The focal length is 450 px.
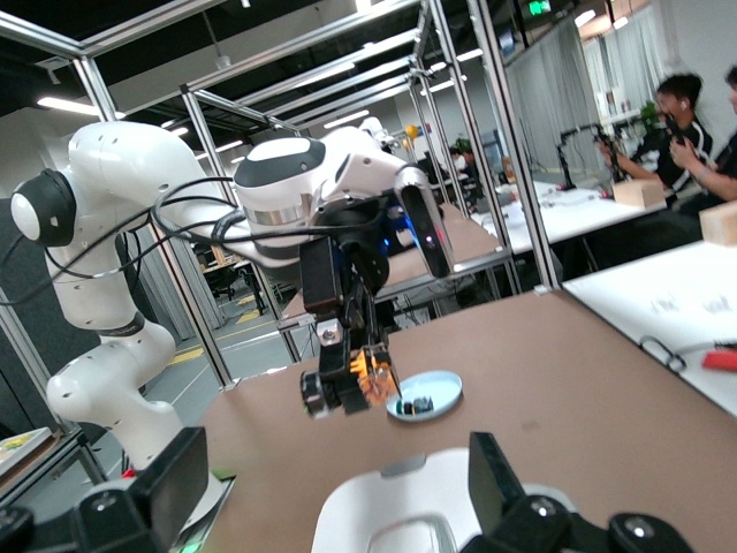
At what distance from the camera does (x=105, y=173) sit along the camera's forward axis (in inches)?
22.39

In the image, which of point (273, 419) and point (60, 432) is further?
point (60, 432)

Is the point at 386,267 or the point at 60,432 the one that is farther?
the point at 60,432

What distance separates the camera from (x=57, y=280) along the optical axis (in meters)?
0.687

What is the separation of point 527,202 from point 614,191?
1.221m

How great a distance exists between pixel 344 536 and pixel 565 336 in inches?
27.60

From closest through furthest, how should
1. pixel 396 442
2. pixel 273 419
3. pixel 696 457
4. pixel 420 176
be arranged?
pixel 420 176 < pixel 696 457 < pixel 396 442 < pixel 273 419

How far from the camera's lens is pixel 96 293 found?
2.357ft

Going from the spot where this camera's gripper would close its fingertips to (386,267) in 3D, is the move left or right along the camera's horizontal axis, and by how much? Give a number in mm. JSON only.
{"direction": "right", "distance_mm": 27}

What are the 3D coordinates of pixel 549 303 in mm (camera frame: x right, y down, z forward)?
(530, 75, 1320)

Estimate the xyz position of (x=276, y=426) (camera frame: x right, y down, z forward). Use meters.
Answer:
(-0.248, 0.389, 1.165)

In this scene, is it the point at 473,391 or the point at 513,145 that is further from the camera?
the point at 513,145

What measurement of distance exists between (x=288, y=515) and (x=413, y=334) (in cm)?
73.6

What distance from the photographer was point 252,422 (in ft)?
4.081

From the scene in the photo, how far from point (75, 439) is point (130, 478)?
3.494ft

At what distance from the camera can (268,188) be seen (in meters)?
0.445

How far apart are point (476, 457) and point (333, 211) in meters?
0.341

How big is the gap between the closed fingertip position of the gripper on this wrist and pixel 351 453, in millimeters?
835

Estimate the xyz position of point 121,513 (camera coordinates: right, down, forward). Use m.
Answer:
(-0.058, 0.055, 0.103)

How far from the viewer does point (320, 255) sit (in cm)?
44.3

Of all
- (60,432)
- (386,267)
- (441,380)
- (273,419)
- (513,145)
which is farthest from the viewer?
(60,432)

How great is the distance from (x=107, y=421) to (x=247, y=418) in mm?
527

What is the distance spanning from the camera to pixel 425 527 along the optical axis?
0.668 meters

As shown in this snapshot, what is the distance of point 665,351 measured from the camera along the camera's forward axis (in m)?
0.899

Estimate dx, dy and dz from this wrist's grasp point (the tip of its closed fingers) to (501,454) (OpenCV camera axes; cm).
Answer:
(4.9, -0.8, -3.2)

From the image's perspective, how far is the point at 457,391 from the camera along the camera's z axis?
39.90 inches

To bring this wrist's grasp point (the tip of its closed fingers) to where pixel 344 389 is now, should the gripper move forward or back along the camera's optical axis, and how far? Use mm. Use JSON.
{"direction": "forward", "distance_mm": 258}
